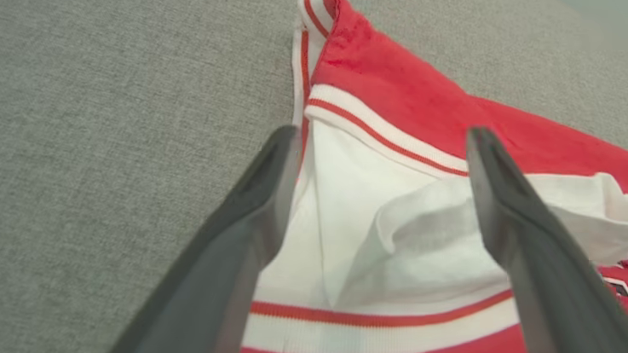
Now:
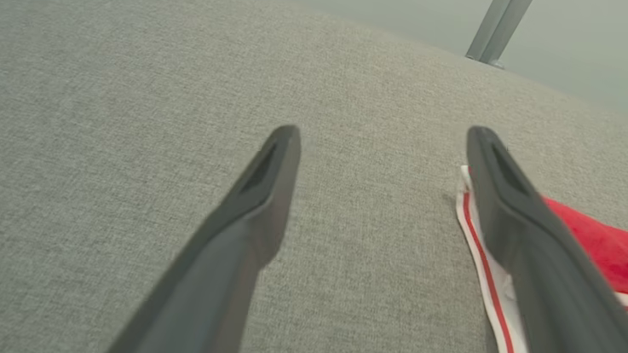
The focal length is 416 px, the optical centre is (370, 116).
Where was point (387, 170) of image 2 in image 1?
hidden
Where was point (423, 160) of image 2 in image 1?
[431, 57]
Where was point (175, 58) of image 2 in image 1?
out of view
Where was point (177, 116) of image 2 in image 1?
out of view
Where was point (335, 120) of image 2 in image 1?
hidden
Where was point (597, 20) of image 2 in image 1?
out of view
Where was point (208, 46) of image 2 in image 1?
out of view
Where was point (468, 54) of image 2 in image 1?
out of view
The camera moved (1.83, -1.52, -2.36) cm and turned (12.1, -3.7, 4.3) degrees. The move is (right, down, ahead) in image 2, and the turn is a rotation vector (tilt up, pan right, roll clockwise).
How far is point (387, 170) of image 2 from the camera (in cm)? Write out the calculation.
Match in image 1: hidden, so can't triangulate
Estimated depth ≈ 26.6 cm
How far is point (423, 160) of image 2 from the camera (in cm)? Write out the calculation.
Match in image 1: (431, 57)
Lens distortion: small
With the camera's turn undone = (431, 57) rotated by (-12.1, 3.7, -4.3) degrees = (457, 140)
Disparity in x = 457 - 423 = 34 px
Pixels from centre = 457 - 370 = 87 px
Depth = (focal length × move right - pixels from centre × move ahead) / disparity = (416 × 1.83 - 87 × (-2.36)) / 34 = (761.28 - (-205.32)) / 34 = 966.6 / 34 = 28.4 cm
